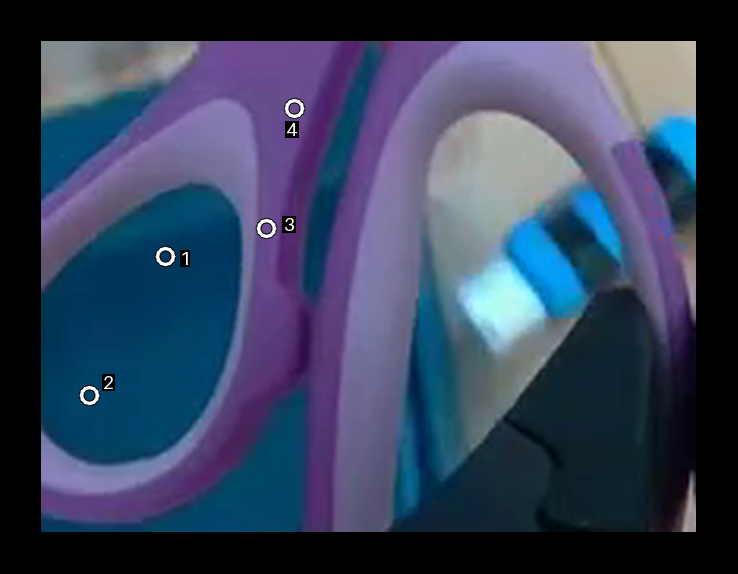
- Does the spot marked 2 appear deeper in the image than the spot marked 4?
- Yes
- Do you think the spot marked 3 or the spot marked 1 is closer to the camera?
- The spot marked 3
